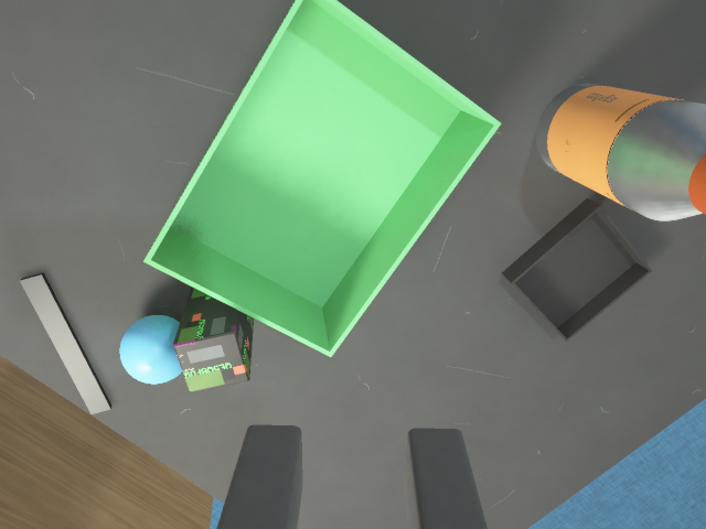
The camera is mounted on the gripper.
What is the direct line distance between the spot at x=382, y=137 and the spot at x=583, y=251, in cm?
15.2
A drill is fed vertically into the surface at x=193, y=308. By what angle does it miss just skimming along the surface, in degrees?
0
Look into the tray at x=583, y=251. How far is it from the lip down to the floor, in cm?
1.4
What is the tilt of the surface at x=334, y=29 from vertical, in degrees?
90
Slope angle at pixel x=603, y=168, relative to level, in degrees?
90
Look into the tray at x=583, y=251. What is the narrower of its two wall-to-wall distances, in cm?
5.9
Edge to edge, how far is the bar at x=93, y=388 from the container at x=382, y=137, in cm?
7.4
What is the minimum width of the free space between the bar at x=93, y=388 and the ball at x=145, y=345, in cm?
3.2
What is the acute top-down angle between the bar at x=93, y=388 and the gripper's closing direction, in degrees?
76
